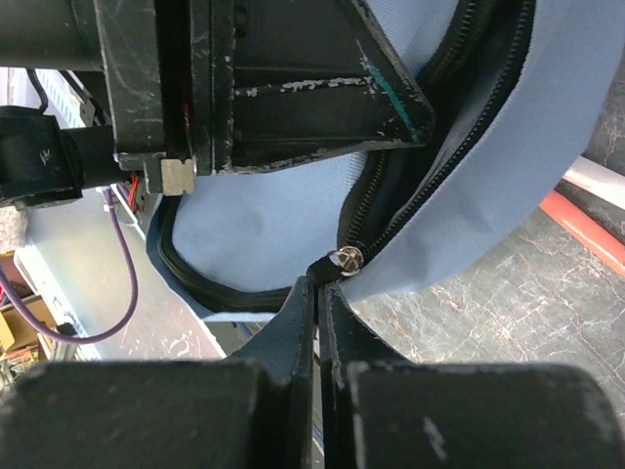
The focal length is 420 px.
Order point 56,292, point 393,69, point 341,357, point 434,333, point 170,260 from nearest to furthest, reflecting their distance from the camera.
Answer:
point 341,357
point 393,69
point 170,260
point 434,333
point 56,292

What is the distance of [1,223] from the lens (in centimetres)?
74.3

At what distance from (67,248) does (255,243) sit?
1.939 ft

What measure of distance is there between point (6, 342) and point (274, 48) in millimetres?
3109

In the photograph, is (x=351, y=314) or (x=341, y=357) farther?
(x=351, y=314)

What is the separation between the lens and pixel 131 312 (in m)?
0.566

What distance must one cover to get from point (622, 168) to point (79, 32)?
0.222 metres

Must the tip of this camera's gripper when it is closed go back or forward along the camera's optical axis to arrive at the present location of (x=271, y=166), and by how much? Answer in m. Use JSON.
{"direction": "back", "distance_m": 0.023}

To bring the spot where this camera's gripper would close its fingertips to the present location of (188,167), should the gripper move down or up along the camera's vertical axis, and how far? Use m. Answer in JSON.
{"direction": "up", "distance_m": 0.033}

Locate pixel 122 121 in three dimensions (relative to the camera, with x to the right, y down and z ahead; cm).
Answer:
(-4.1, -2.4, 9.1)

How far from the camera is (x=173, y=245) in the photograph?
0.235 metres

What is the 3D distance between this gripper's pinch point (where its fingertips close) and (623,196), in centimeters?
15.4

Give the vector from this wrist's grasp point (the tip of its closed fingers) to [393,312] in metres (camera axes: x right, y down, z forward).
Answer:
(0.057, 0.039, 0.155)

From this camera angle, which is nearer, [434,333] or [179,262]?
[179,262]

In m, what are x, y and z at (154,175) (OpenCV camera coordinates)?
(-0.036, -0.013, 0.097)

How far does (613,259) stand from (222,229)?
201mm

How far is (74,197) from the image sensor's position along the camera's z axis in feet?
1.348

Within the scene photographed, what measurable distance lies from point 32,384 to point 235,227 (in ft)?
0.649

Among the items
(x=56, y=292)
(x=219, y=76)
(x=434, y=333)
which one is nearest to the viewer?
(x=219, y=76)

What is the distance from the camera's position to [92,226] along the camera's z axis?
1.964ft

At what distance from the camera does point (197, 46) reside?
0.097m

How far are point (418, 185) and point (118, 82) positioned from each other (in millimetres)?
94

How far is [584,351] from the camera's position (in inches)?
8.93

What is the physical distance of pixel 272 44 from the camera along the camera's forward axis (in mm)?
117

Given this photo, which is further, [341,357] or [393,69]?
[393,69]

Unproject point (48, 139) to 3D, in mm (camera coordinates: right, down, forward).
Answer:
(-239, -86, 386)

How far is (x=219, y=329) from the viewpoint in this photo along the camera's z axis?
0.454 metres
